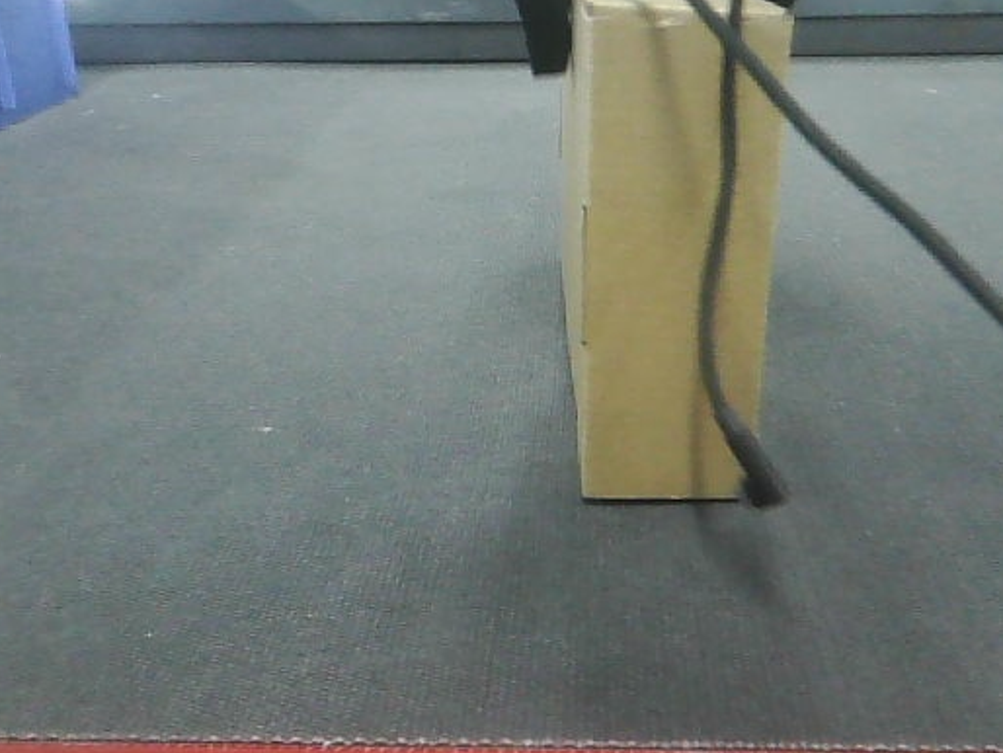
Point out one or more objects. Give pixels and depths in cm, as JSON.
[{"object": "blue plastic shelf bin", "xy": [6, 41], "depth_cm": 79.9}]
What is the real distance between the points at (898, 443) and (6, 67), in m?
0.771
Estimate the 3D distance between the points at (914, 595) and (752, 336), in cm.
8.6
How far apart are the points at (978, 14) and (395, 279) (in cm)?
76.7
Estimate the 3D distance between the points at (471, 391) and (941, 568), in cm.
19.2
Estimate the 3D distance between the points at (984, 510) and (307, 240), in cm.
40.3
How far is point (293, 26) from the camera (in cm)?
103.9
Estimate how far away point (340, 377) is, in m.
0.407
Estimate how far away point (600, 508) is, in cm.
30.5
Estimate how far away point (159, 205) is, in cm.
64.4
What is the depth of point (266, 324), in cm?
46.3
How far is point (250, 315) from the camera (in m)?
0.474
